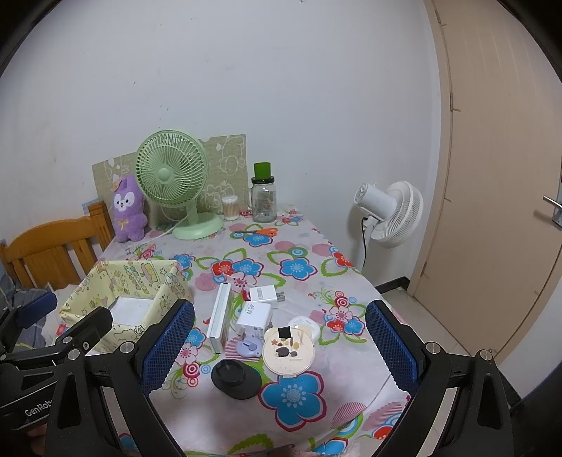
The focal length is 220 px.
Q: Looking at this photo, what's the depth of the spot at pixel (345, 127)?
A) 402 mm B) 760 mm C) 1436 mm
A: B)
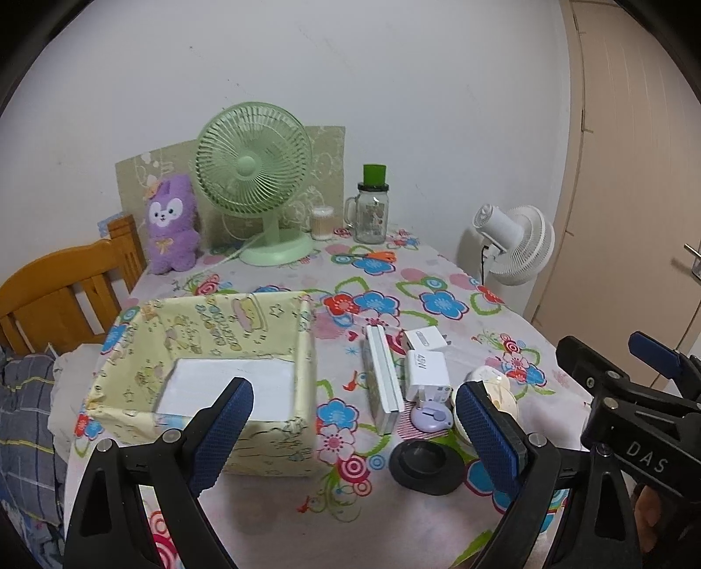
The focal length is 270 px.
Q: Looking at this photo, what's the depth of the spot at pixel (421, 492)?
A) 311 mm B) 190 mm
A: B)
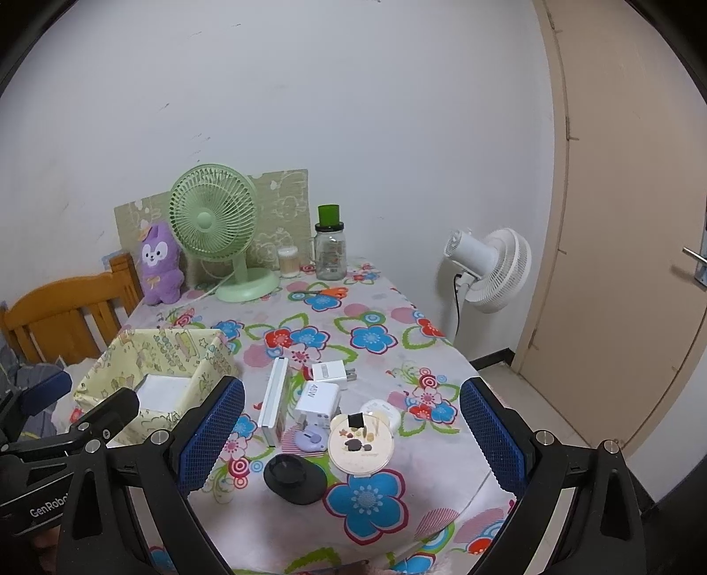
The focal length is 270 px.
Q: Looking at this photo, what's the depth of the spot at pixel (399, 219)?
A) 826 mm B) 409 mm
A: A)
